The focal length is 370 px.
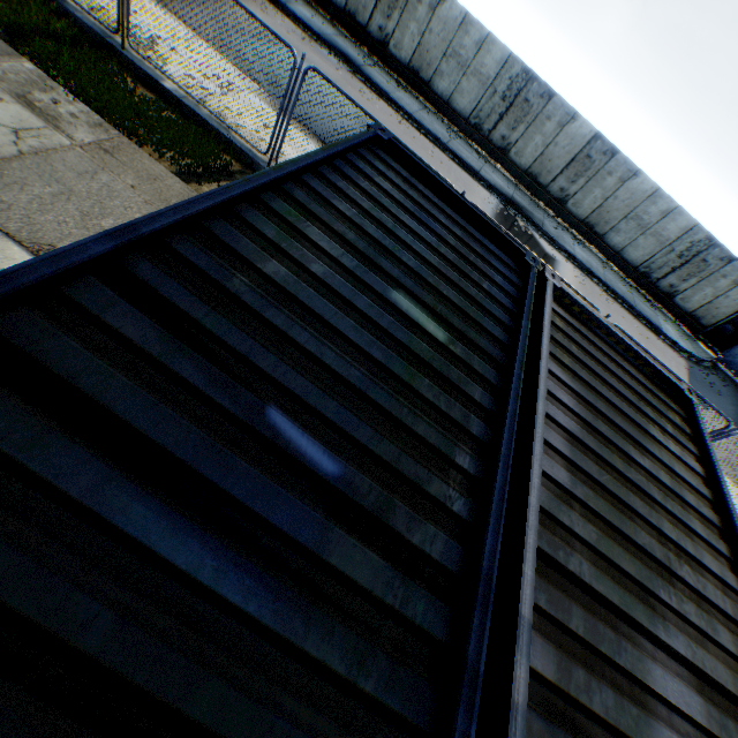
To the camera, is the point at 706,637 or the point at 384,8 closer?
the point at 706,637

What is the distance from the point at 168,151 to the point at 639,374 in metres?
8.75

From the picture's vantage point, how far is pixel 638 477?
10.5 ft

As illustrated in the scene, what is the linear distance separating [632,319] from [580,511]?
1732cm

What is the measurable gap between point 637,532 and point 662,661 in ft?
2.64

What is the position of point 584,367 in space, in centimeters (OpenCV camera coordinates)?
(228, -2, 391)

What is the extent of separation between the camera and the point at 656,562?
2.73m

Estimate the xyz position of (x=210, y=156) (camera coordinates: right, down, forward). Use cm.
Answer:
(-327, -439, 761)

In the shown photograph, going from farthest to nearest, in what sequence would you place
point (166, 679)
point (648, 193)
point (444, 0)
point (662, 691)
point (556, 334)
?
point (648, 193) > point (444, 0) > point (556, 334) > point (662, 691) > point (166, 679)

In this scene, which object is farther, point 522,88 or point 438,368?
point 522,88

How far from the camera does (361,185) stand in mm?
3557

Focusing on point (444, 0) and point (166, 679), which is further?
point (444, 0)

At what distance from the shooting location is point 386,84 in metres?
16.1

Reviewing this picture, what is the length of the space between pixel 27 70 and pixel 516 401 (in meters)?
9.24

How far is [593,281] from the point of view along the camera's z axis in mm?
16406

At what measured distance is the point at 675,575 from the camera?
275 cm

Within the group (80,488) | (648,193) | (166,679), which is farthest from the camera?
(648,193)

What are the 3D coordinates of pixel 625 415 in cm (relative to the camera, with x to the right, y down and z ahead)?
(262, 48, 377)

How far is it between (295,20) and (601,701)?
21.1 m

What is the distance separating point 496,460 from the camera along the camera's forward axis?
91.2 inches

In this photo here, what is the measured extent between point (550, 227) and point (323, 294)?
1783cm

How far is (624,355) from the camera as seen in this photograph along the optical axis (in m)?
4.62

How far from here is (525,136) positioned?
55.6ft
